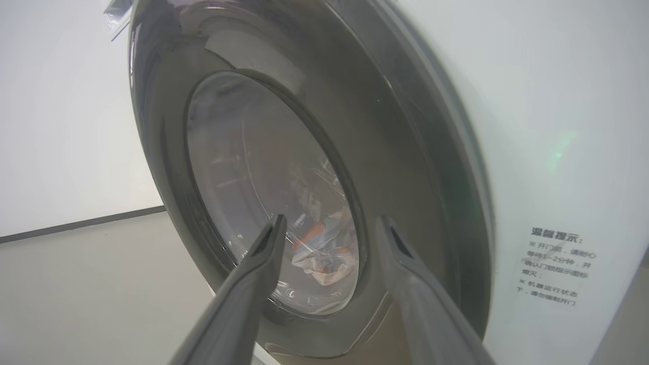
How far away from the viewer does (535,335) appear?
5.47 inches

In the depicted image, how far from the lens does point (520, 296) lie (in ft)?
0.450

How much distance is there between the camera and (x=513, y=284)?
137 millimetres

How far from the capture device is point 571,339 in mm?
126

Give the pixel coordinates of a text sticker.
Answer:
(554, 266)
